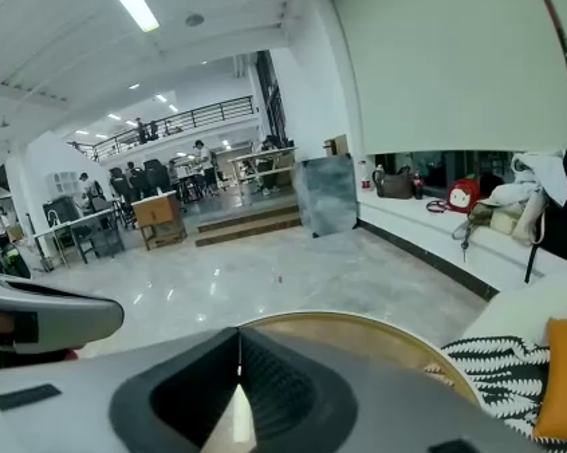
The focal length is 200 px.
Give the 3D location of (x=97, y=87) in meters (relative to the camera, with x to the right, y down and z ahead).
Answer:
(-2.735, -2.185, 1.904)

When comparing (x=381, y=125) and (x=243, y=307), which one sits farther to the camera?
(x=381, y=125)

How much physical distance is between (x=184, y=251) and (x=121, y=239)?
60.51 inches

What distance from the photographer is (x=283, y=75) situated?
10.324 feet

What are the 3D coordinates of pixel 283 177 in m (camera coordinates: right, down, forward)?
(0.014, -0.985, 4.037)

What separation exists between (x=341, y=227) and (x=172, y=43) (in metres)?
3.273

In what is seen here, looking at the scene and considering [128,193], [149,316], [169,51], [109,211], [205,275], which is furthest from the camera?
[128,193]

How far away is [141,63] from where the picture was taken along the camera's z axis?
199.1cm

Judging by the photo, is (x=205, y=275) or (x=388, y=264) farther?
(x=205, y=275)

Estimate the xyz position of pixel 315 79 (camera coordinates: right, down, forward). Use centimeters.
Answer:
(45.3, -178.3, 218.9)

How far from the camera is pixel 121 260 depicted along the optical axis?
2.287 m

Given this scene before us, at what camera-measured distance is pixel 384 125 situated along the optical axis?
1.633 metres

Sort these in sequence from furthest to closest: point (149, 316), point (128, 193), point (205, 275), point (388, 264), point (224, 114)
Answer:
point (224, 114)
point (128, 193)
point (205, 275)
point (388, 264)
point (149, 316)

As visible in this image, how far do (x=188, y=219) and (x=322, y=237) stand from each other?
217.2 cm

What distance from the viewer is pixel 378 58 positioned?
138.3 centimetres

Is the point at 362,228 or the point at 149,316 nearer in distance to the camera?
the point at 149,316

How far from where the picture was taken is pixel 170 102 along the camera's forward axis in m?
3.566

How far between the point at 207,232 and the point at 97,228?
6.614ft

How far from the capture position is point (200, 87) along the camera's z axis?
368.1 centimetres

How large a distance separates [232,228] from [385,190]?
71.55 inches

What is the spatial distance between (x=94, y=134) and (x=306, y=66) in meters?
4.801

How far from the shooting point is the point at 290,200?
3.027 metres

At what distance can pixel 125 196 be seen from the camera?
9.524 feet
